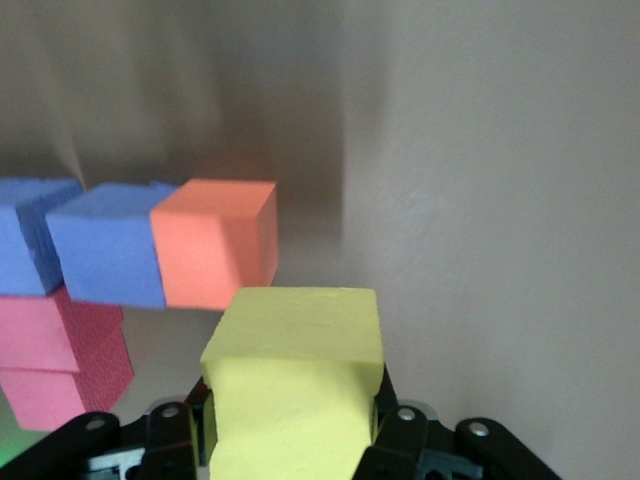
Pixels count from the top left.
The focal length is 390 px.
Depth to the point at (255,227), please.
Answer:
21.0 centimetres.
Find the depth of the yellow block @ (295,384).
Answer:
12.5 centimetres.
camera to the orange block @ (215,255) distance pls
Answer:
21.7 centimetres.
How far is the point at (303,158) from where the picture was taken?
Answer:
25.0 centimetres.
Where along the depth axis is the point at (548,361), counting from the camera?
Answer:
30.3 centimetres.
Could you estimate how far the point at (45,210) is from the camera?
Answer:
23.7 centimetres.
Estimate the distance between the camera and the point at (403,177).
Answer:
25.0 centimetres.
